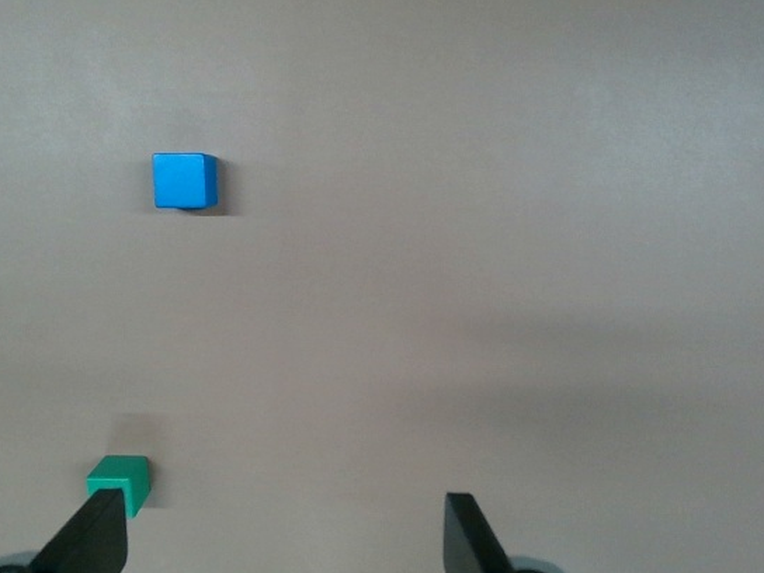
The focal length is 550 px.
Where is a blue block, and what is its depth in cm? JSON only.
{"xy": [184, 176], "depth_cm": 49.9}
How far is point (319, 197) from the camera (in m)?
0.548
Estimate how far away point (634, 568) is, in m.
0.629
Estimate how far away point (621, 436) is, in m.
0.594
